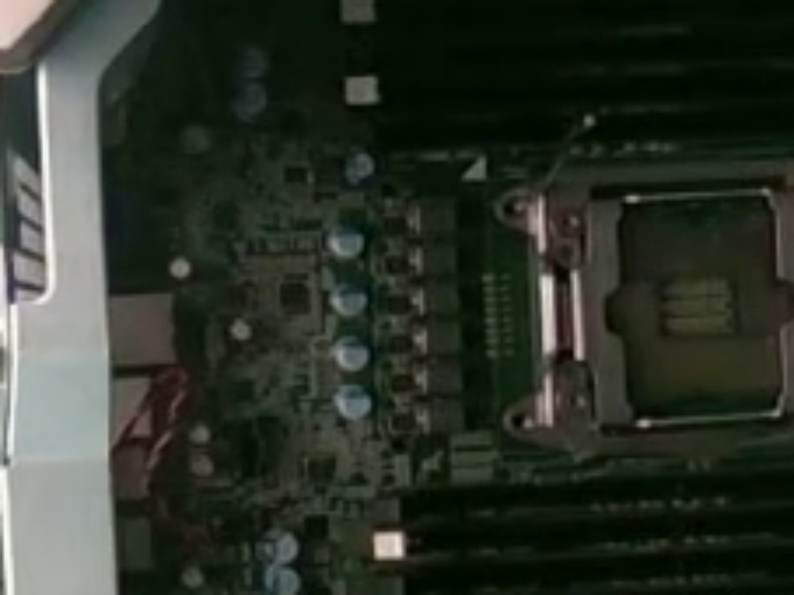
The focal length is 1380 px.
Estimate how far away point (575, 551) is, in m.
0.360
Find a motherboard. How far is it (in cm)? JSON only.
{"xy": [659, 467], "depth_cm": 36.1}
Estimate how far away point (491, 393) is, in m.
0.361
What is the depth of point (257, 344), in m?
0.358
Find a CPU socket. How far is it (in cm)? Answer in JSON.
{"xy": [697, 281], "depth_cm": 35.9}
